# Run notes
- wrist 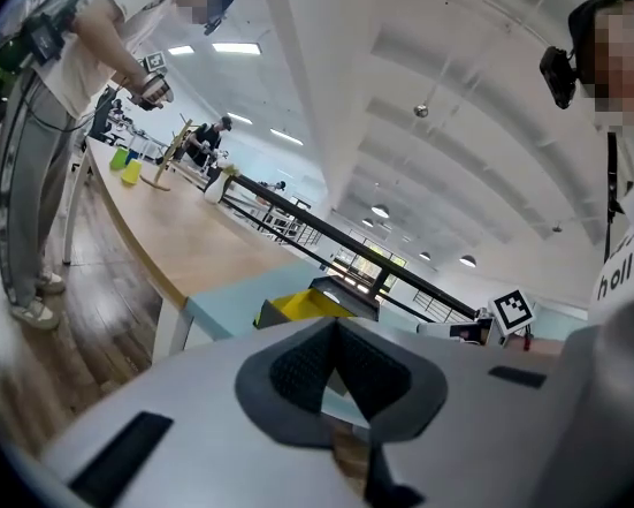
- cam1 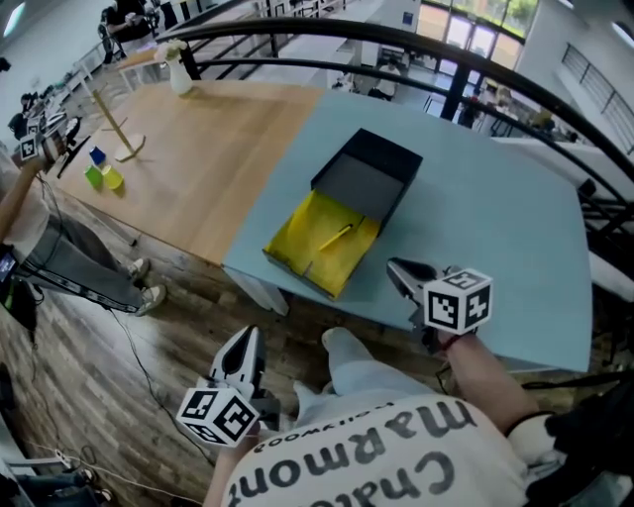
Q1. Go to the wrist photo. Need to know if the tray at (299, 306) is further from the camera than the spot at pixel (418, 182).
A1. no

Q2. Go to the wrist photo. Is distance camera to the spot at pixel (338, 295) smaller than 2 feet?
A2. yes

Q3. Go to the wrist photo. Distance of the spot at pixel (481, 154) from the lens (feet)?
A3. 7.0

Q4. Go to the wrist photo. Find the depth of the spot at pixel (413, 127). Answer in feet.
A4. 8.0

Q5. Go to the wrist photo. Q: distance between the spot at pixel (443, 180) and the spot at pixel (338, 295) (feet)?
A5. 15.1

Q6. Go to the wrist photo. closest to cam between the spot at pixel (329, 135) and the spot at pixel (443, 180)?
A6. spot at pixel (329, 135)

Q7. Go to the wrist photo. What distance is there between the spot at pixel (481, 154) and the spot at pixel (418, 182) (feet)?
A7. 6.3

